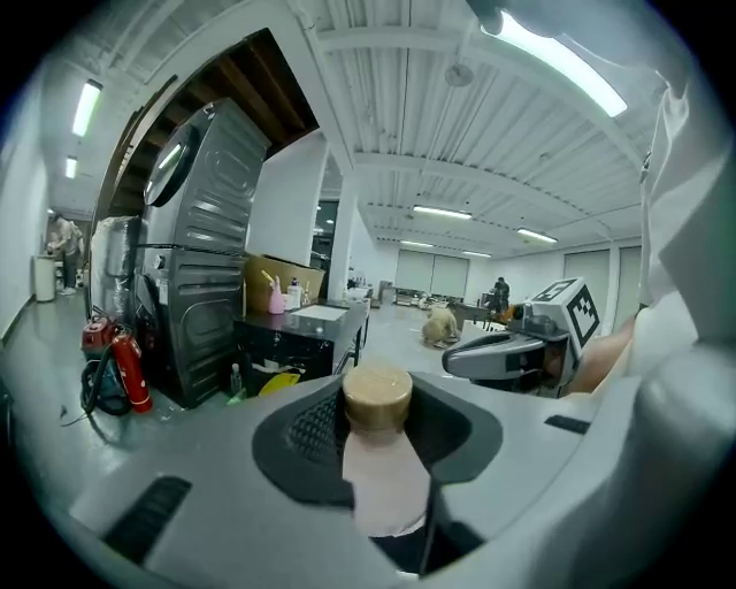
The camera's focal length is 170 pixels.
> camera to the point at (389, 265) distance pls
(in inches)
About 194.3 in from the camera.
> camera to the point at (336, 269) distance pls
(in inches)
About 102.6 in from the camera.
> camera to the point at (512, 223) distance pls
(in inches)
About 129.9 in from the camera.
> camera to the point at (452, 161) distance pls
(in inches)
About 79.5 in from the camera.
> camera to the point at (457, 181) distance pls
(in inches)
About 96.3 in from the camera.
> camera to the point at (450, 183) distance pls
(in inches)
About 100.7 in from the camera.
